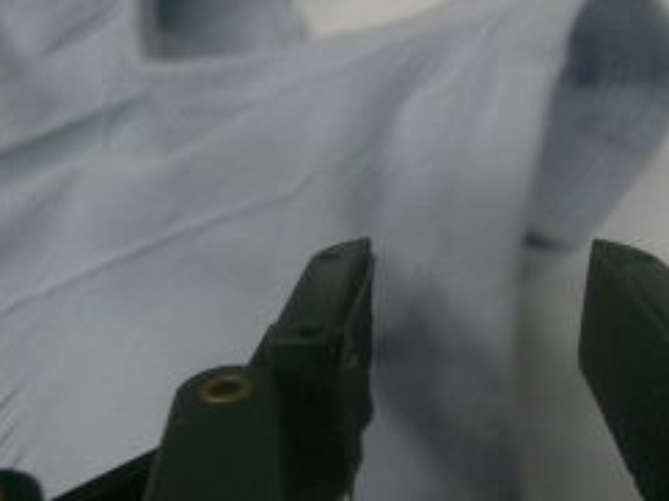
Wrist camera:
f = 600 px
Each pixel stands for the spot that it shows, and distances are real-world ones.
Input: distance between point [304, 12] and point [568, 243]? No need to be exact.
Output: approximately 14 cm
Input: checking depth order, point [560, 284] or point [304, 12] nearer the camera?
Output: point [560, 284]
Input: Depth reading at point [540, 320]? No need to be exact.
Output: approximately 16 cm
